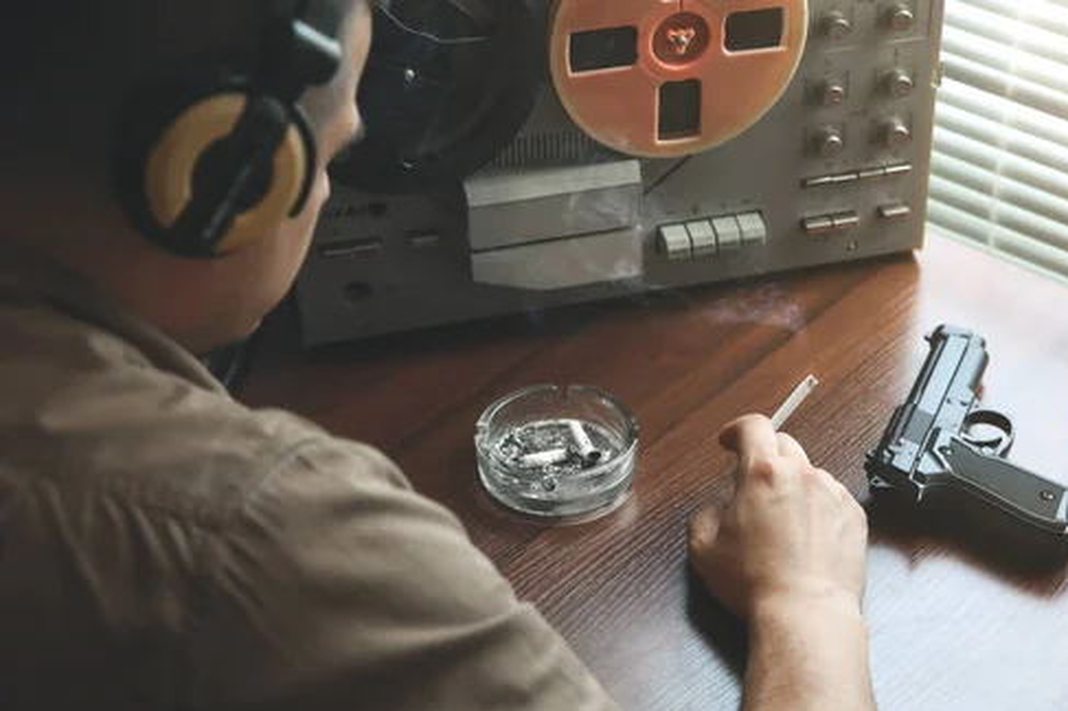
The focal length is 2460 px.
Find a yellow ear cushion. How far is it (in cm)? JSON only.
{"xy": [187, 159], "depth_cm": 115.4}
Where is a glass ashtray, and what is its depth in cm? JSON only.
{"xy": [558, 453], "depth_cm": 157.1}
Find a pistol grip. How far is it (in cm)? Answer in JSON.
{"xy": [1014, 499], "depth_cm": 150.5}
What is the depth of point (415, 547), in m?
1.153
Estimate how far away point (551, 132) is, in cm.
160.3
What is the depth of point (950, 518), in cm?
152.9
